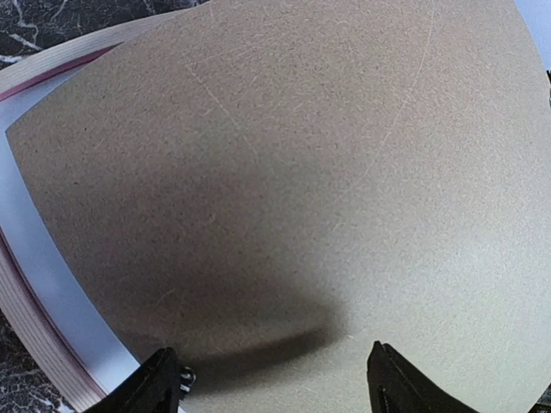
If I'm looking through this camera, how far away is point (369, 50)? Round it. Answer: 0.10 m
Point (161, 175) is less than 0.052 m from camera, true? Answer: Nope
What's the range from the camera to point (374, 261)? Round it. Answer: 0.11 m
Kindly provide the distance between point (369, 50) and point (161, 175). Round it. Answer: 0.09 m
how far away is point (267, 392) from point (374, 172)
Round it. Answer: 0.10 m
